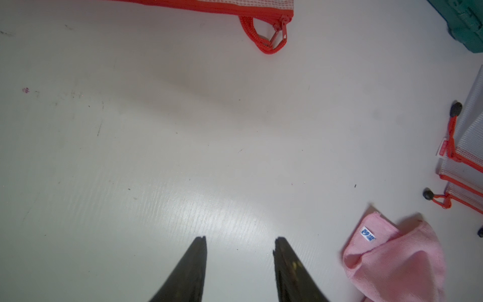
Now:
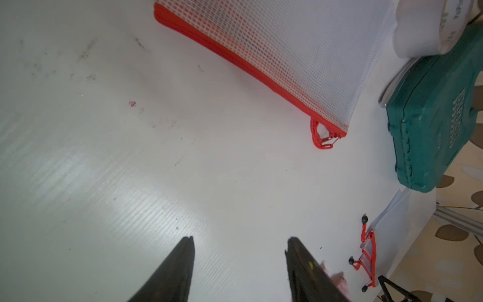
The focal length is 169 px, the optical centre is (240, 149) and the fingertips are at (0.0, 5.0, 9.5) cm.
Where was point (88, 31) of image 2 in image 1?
out of view
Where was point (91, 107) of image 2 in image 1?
out of view
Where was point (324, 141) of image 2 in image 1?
[272, 40]
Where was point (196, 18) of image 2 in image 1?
out of view
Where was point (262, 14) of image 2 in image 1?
out of view
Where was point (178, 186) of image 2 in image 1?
[113, 154]
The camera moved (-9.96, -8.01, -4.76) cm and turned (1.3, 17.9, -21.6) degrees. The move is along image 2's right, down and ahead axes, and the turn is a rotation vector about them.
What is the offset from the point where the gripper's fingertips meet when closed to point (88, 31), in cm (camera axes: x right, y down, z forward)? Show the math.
Same point in image 1: out of view, so can't triangulate
Estimated depth ≈ 11.0 cm
Right of the camera ≈ -9.9 cm
Down from the camera ≈ -7.3 cm
From the fingertips = (right, down, depth) - fingertips = (-9.9, -7.3, 11.0) - (0.0, 5.0, 9.5) = (-9.9, -12.3, 1.5) cm
Would the fingertips close on that exact spot? no
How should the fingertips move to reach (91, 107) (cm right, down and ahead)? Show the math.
Same point in image 1: out of view, so can't triangulate
Estimated depth ≈ 12.1 cm
Right of the camera ≈ -10.8 cm
Down from the camera ≈ -2.9 cm
From the fingertips = (right, down, depth) - fingertips = (-10.8, -2.9, 12.1) - (0.0, 5.0, 9.5) = (-10.8, -7.9, 2.6) cm
Would the fingertips close on that exact spot? no
